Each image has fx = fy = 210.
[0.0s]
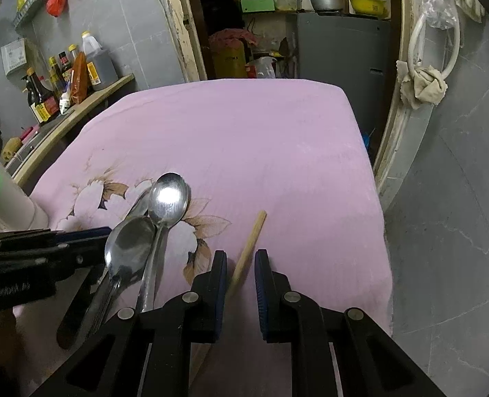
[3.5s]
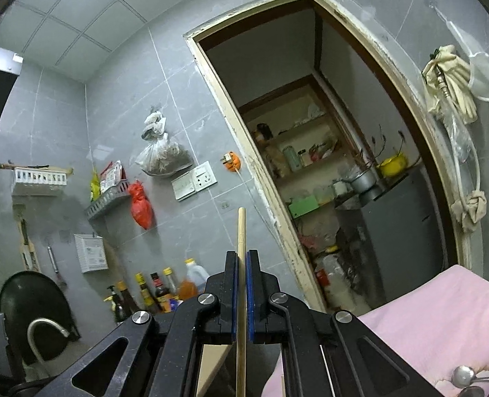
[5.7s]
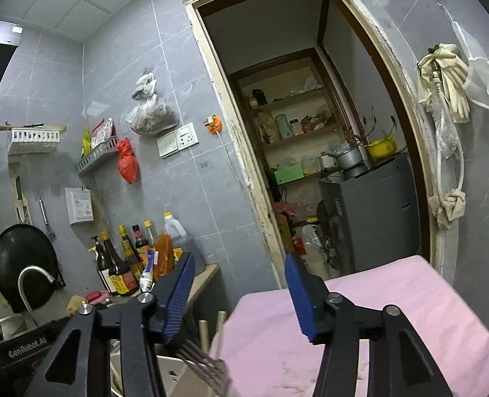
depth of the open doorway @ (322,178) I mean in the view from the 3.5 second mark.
193.1 centimeters.
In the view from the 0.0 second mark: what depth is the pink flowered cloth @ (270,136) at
20.1 centimeters.
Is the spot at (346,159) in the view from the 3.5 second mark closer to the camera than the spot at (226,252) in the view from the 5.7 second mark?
Nope.
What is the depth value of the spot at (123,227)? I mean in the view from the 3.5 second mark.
83.7 centimeters.
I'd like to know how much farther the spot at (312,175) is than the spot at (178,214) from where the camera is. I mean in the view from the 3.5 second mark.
118.7 centimeters.
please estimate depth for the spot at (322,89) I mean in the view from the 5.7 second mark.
175.3 centimeters.
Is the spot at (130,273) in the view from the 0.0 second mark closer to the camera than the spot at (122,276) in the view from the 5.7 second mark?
Yep.
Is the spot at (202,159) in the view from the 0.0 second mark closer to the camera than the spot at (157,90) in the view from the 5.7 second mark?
Yep.
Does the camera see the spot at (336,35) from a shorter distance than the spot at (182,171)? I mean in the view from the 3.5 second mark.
Nope.
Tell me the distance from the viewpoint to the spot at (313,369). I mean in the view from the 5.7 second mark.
21.3 centimeters.
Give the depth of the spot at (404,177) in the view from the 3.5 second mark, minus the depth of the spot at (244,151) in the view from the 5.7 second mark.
17.0 centimeters.
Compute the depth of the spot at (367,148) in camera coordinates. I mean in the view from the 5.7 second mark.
113.1 centimeters.
